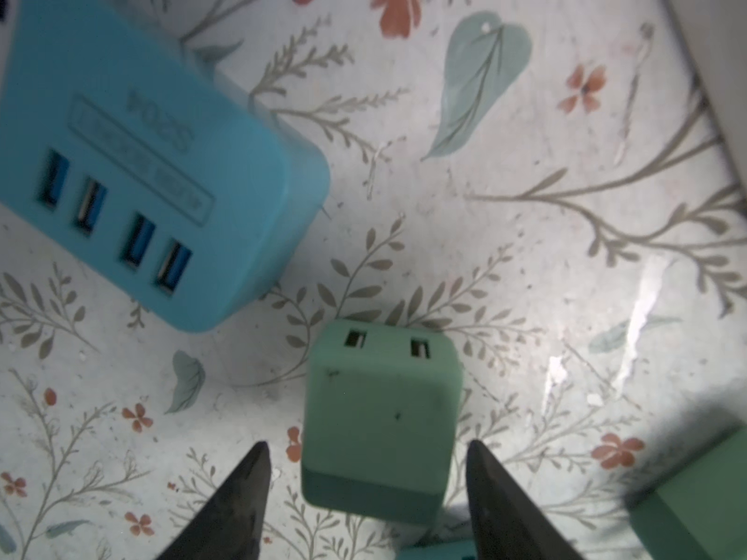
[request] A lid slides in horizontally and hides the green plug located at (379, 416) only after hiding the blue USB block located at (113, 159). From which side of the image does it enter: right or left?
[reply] left
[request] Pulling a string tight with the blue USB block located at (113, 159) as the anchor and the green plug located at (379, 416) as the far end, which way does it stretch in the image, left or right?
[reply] right
